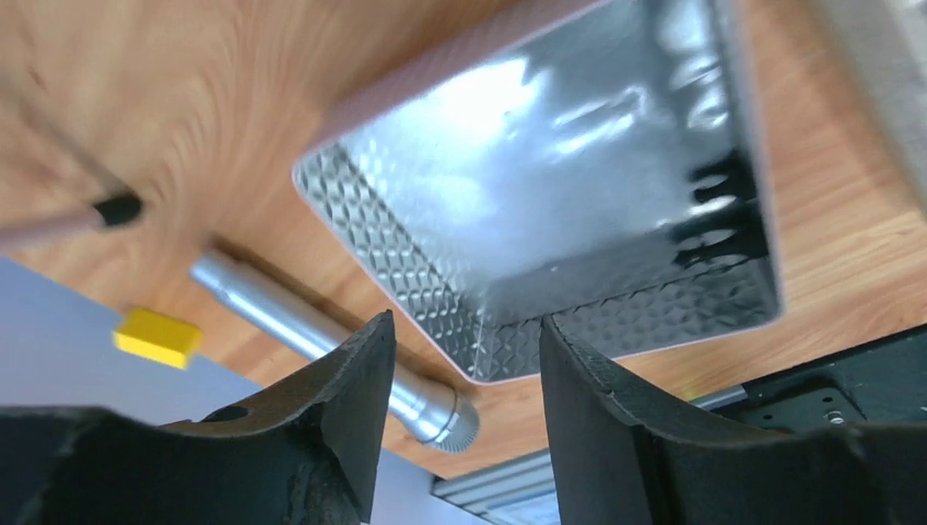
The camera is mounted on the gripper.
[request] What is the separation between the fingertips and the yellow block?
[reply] About 12.3 inches.
